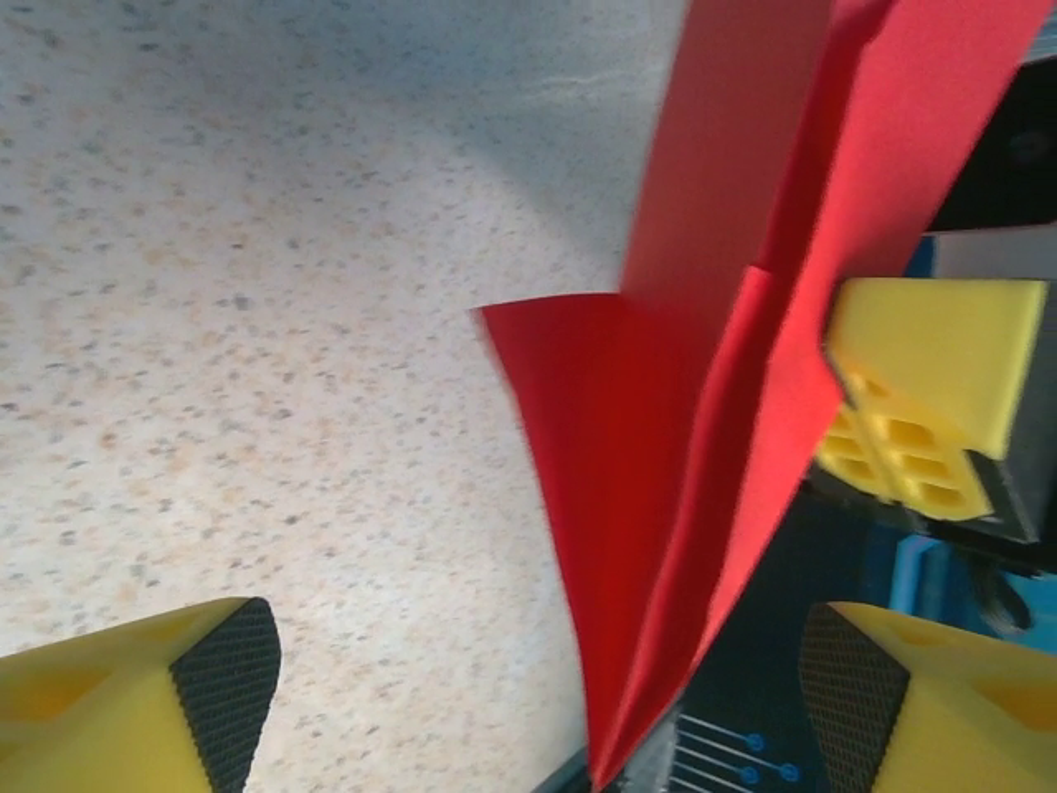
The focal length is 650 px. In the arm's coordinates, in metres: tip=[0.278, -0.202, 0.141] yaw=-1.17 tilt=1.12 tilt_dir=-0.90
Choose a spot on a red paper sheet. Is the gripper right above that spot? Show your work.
Red paper sheet: pixel (820, 124)
Going straight down, the gripper lands at: (59, 482)
Gap right in the image ≈ 0.050 m
Gap up in the image ≈ 0.073 m
Image right, in the arm's axes = (cos(yaw), sin(yaw)) = (cos(-1.17), sin(-1.17)) = (0.390, -0.921)
Image up, in the arm's axes = (-sin(yaw), cos(yaw)) = (0.921, 0.390)
Move = gap right × image right + gap up × image up = 0.050 × (0.390, -0.921) + 0.073 × (0.921, 0.390) = (0.087, -0.018) m
New position = tip + move = (0.278, -0.202) + (0.087, -0.018) = (0.365, -0.220) m
Length of the move = √(0.087² + (-0.018)²) = 0.089 m
Lined up (within 0.02 m)? 0.089 ≥ 0.02, so no
